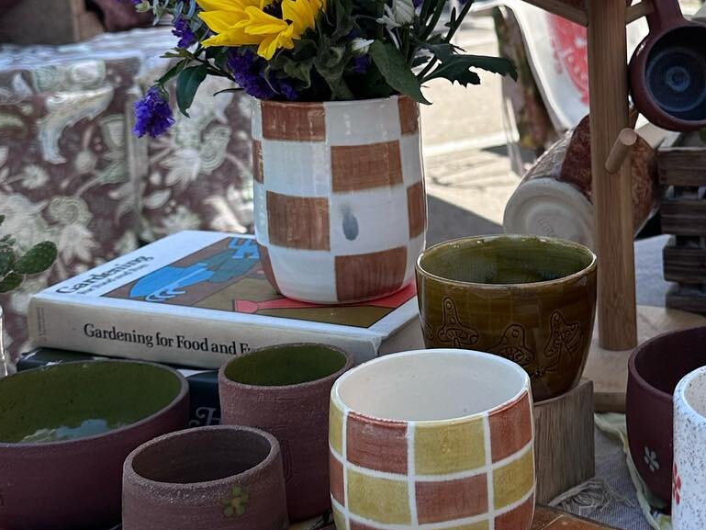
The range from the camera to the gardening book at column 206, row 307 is 120.5 centimetres.
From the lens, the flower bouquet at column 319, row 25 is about 112.0 centimetres away.
